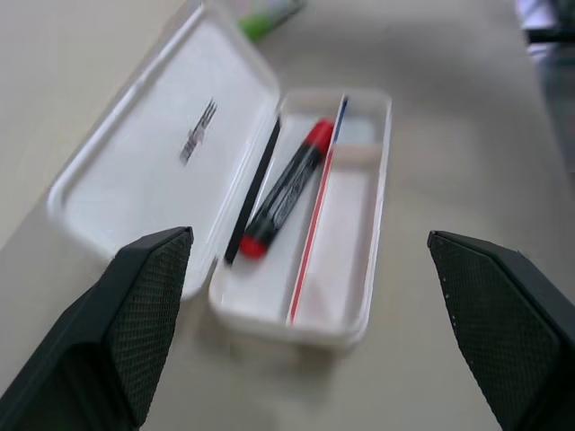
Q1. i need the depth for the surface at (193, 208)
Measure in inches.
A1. 8.1 inches

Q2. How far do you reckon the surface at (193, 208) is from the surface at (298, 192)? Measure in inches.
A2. 2.7 inches

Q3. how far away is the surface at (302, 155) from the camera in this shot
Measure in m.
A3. 0.244 metres

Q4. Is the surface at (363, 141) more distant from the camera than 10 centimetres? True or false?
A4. true

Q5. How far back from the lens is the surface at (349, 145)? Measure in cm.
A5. 24.5 centimetres

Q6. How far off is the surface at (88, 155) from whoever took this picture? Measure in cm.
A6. 15.9 centimetres

